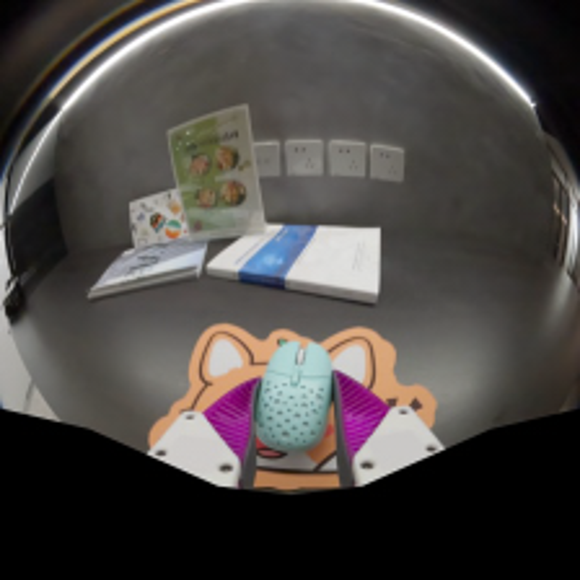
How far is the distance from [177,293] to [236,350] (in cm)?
18.7

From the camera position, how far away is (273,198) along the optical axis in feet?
1.777

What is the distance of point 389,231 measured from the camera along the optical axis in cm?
55.6

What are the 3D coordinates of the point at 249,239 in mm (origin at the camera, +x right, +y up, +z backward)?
(-89, 109, -484)

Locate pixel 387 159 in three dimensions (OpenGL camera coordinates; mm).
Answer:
(235, 316, -447)

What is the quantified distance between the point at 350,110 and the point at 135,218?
658mm

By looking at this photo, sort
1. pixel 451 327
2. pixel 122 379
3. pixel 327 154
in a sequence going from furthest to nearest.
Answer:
pixel 327 154 > pixel 451 327 > pixel 122 379

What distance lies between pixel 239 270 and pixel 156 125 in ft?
1.754

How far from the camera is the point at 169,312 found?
1.067 ft

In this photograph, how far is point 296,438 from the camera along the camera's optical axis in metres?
0.112

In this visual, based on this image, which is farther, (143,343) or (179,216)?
(179,216)

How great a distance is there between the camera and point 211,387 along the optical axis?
0.699ft

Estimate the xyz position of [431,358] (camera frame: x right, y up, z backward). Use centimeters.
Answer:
(16.9, -8.3, -22.5)

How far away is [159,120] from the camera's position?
41.5 cm

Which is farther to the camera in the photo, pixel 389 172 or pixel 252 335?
pixel 389 172

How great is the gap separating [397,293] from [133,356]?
40.7 cm

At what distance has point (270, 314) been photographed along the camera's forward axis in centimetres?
31.2

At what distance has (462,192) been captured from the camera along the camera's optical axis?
45.3 centimetres

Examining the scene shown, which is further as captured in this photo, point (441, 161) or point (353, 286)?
point (441, 161)

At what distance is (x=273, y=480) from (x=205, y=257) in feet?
1.466

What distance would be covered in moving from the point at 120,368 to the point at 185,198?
42.2 centimetres

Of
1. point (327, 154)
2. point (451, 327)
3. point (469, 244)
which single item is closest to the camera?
point (451, 327)

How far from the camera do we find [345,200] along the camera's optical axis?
1.728 feet
